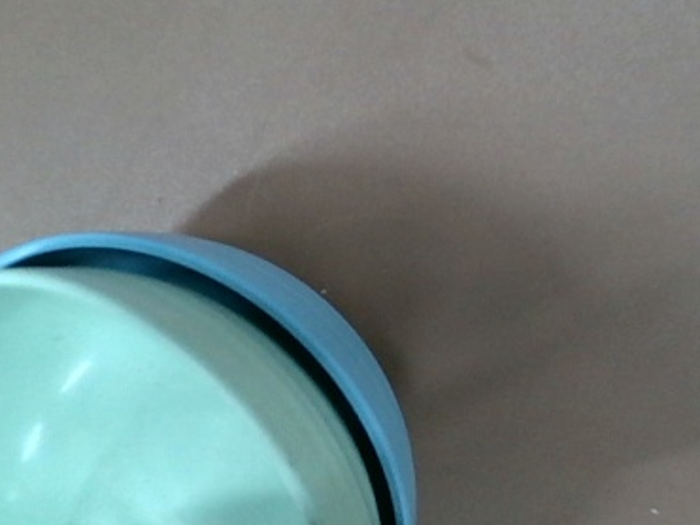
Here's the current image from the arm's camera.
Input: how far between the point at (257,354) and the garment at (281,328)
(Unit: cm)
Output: not found
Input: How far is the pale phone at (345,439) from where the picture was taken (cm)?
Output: not in this picture
Input: How far into the scene is the blue bowl at (350,359), counting from the camera (cm)?
Output: 16.0
Input: What's the z-distance of the point at (666,118) from the camera (cm)?
Output: 16.5
Input: quick q: the point at (391,399) farther from cam than the point at (259,231)?
Output: no
Input: Find the green bowl. Give the pixel, then the depth in cm.
Output: (85,491), 19.3 cm
